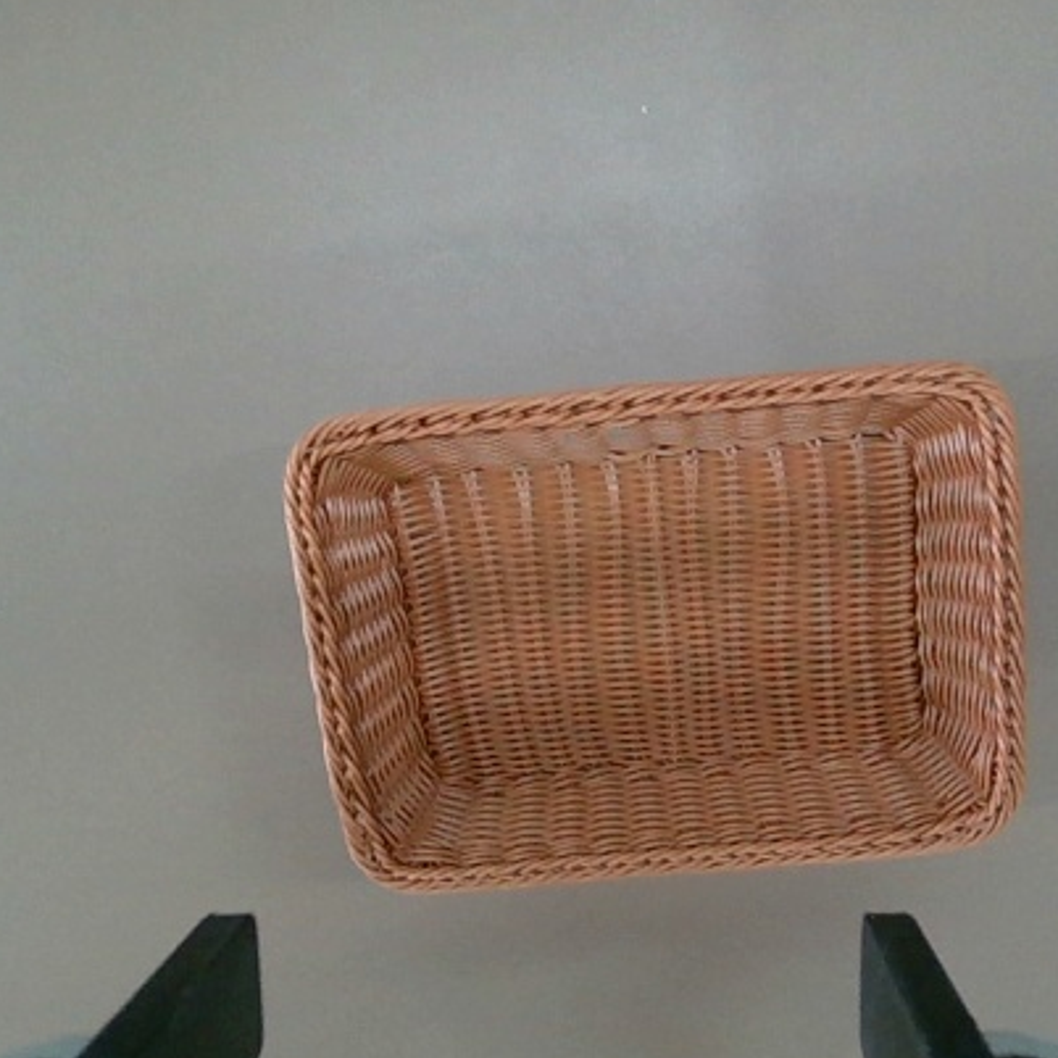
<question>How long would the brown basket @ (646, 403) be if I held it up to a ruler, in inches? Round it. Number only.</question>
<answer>14</answer>
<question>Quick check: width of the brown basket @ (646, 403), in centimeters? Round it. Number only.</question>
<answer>24</answer>
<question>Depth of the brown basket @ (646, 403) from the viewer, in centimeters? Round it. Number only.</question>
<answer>47</answer>
